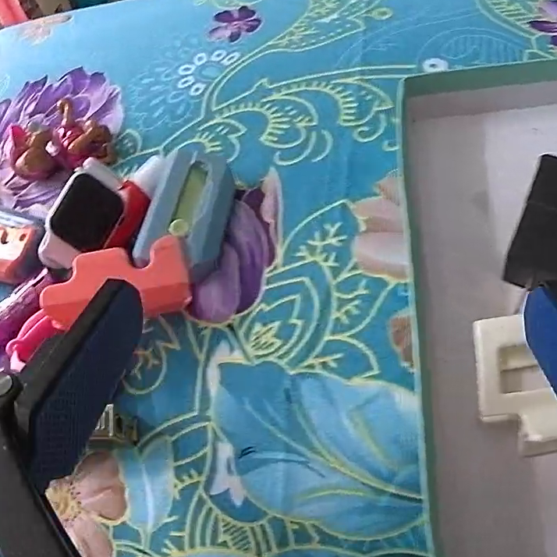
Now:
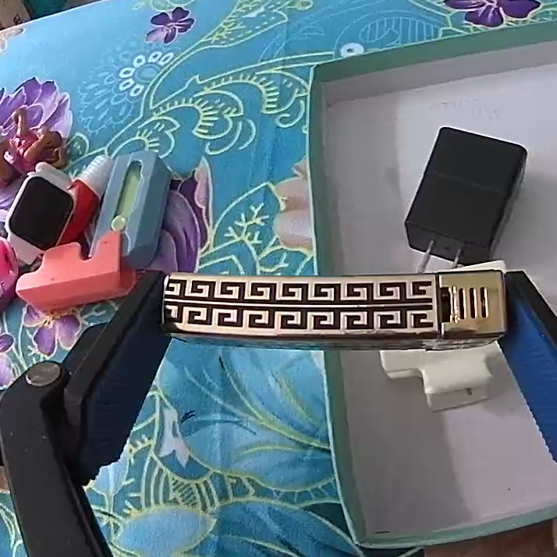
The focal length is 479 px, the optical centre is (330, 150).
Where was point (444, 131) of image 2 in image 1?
[545, 158]
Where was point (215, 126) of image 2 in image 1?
[286, 135]
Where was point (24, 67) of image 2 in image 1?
[70, 56]
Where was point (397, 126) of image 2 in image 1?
[486, 149]
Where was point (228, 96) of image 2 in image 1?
[301, 103]
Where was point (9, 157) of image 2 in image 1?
[52, 148]
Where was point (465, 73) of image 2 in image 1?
[554, 99]
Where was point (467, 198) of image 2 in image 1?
out of view
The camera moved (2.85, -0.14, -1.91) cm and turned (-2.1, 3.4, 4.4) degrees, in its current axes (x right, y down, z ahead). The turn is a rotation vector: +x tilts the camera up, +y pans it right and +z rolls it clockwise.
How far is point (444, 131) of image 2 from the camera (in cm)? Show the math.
Same point in image 1: (545, 158)
Lens distortion: too large to triangulate
Depth ≈ 21.1 cm
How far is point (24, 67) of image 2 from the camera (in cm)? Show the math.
Same point in image 1: (70, 56)
Lens distortion: too large to triangulate
Depth ≈ 38.9 cm
